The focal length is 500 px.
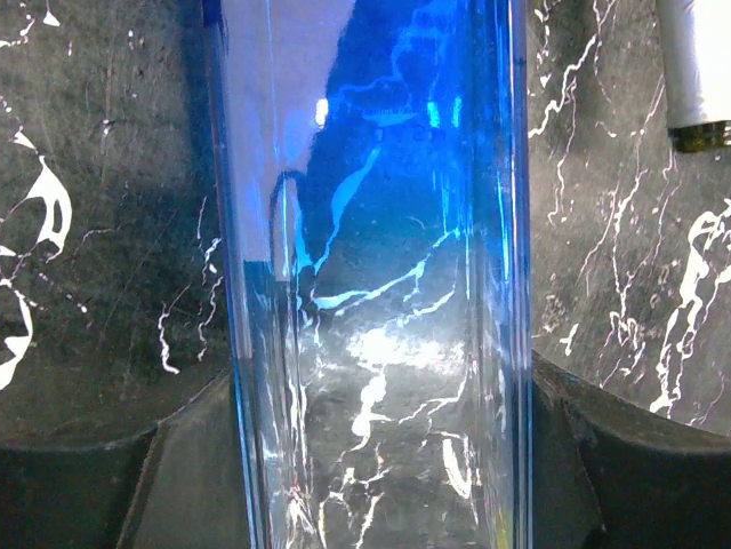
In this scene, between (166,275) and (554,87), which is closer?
(166,275)

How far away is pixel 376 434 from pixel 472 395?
0.021 metres

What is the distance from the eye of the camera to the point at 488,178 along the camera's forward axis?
93mm

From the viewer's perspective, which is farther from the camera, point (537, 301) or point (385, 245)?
point (537, 301)

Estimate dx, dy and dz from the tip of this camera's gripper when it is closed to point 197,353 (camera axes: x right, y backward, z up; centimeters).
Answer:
(-7.0, -4.3, -1.1)

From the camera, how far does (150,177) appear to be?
176 mm

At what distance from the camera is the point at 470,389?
0.098 m

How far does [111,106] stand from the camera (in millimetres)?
168

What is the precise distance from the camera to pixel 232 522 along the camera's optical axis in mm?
103

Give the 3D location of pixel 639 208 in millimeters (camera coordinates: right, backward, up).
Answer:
(138, -240, 33)

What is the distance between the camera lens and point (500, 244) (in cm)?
9.4

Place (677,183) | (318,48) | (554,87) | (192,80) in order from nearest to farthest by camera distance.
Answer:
(318,48) < (192,80) < (554,87) < (677,183)

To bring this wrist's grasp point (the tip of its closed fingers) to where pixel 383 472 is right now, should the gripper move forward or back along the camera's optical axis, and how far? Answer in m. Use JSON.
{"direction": "back", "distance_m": 0.051}

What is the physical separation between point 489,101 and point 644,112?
183 mm

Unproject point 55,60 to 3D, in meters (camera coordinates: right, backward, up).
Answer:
(-0.098, -0.162, 0.068)

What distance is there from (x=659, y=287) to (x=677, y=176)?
0.191 feet

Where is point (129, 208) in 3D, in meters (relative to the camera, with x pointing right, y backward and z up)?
(-0.082, -0.176, 0.023)

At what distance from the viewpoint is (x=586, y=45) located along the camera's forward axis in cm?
21.4

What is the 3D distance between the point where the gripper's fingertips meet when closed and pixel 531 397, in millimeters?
55

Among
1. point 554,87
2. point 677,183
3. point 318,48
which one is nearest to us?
point 318,48

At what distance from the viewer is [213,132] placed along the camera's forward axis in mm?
177

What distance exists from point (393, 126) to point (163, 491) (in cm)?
7.1

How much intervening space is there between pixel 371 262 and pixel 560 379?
45 millimetres

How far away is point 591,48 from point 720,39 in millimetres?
62

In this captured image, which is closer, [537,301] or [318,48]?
[318,48]

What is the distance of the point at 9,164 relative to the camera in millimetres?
163

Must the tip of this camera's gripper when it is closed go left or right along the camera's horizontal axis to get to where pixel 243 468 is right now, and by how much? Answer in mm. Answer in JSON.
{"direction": "left", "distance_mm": 33}
